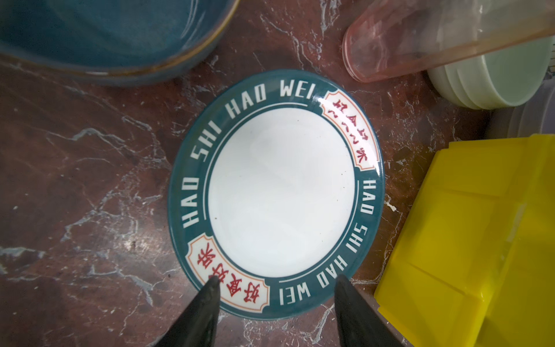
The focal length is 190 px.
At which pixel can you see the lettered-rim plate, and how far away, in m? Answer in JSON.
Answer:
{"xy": [279, 192], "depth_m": 0.177}

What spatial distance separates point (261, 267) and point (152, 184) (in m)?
0.11

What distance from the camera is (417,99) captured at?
0.25 m

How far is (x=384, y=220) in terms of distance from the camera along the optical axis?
0.25 m

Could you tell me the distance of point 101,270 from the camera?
0.15 m

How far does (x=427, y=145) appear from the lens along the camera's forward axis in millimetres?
271

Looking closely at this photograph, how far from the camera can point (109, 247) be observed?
5.75 inches

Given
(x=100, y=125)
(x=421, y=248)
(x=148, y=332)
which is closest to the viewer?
(x=100, y=125)

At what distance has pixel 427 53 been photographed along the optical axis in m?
0.14

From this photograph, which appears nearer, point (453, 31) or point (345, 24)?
point (453, 31)

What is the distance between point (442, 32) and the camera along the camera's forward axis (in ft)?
0.41

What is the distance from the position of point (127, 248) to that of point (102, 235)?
0.062 feet

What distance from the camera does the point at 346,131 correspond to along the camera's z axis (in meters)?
0.19

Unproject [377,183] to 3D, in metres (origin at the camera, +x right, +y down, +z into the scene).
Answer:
(0.105, 0.011, 0.204)

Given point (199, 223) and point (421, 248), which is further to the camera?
point (421, 248)

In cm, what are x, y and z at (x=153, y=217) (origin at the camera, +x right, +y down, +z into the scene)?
(-9.8, 3.3, 15.5)

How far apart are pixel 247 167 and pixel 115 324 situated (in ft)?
0.51

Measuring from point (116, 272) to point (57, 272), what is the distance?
33 millimetres
